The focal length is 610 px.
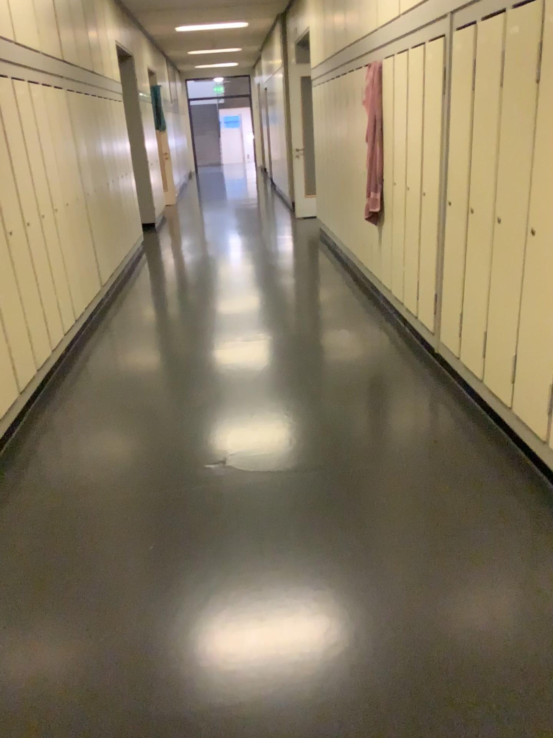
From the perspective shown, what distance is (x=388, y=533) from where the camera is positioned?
2227 millimetres

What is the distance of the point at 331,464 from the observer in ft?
8.85

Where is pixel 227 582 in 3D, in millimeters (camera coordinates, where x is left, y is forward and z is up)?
(160, 2039, -744)

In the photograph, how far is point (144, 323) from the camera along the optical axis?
4.77 metres

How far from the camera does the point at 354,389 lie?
11.1ft

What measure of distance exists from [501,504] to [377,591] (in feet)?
2.27

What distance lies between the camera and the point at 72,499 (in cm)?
258

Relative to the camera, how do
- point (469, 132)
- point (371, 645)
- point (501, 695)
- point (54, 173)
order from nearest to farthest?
point (501, 695)
point (371, 645)
point (469, 132)
point (54, 173)

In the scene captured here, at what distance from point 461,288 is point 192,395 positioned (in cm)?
157

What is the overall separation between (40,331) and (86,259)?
1.32 m

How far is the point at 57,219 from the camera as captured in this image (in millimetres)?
4059

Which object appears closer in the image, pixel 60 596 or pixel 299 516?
pixel 60 596

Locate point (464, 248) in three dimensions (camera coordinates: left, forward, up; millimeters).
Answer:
(-932, 2998, 558)

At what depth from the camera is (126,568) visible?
2.14 m

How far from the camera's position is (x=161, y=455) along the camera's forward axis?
2867 millimetres

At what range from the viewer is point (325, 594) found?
1959 millimetres

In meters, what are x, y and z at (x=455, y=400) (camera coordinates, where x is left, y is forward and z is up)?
(-0.93, 3.15, -0.21)

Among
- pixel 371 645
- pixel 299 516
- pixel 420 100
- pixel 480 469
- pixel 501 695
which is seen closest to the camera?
pixel 501 695

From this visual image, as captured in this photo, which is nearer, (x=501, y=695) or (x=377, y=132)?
(x=501, y=695)

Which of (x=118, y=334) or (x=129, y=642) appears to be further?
(x=118, y=334)

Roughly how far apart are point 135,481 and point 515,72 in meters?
2.26

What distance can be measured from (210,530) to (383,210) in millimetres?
2961

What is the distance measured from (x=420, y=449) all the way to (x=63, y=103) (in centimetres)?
363
